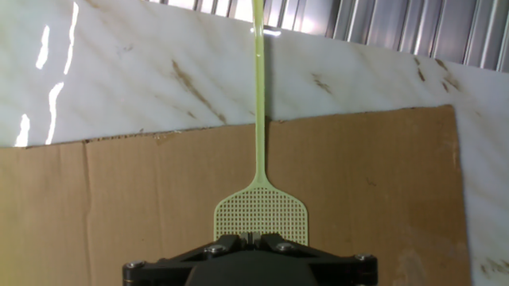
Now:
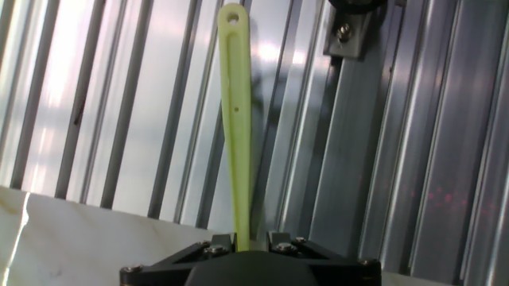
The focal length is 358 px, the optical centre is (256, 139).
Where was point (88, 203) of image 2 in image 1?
[151, 1]
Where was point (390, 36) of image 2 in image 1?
out of view
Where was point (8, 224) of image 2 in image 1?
[92, 15]
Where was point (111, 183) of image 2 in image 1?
out of view
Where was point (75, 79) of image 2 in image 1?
out of view
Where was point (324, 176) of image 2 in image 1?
out of view
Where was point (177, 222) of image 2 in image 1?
[213, 15]
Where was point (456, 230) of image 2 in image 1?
[395, 19]
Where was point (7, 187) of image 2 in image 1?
out of view
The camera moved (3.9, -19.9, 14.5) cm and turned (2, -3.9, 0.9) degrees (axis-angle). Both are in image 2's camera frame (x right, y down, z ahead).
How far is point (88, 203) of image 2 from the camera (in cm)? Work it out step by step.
Match in image 1: (151, 1)
Lens distortion: small
With the camera's turn undone = (151, 1) rotated by (-2, 3.9, -0.9) degrees = (176, 19)
Disparity in y = 19 - 203 = -184 px
Pixels from centre = 19 - 139 = -120 px
Depth = (focal length × move down - pixels from centre × move ahead) / disparity = (358 × (-19.9) - (-120) × 14.5) / (-184) = (-7124.2 - (-1740)) / (-184) = -5384.2 / (-184) = 29.3 cm
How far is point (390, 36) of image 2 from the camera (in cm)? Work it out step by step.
Match in image 1: out of view, so can't triangulate
Depth ≈ 28.2 cm
